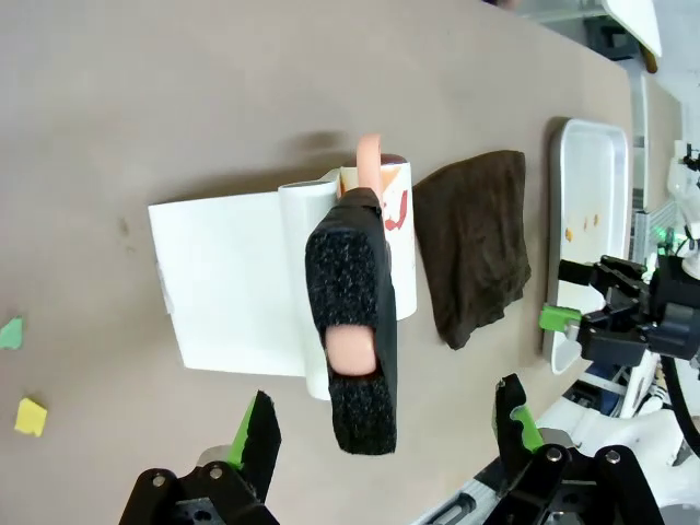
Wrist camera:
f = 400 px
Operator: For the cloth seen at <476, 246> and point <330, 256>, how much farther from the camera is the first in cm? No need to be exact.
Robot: 26
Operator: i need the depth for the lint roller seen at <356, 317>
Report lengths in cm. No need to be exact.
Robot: 11
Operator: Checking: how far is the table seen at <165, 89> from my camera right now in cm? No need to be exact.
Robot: 19
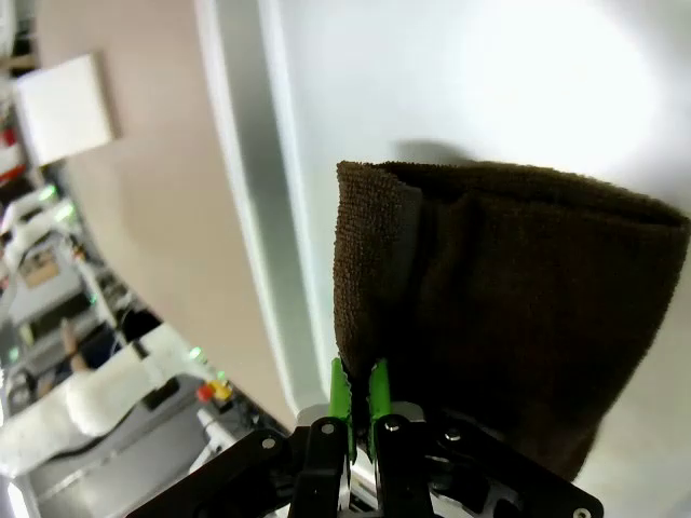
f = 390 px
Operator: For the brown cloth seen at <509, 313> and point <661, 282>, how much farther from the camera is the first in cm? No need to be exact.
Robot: 3
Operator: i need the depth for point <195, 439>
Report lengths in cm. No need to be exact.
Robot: 336
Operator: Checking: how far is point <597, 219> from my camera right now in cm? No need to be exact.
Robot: 10
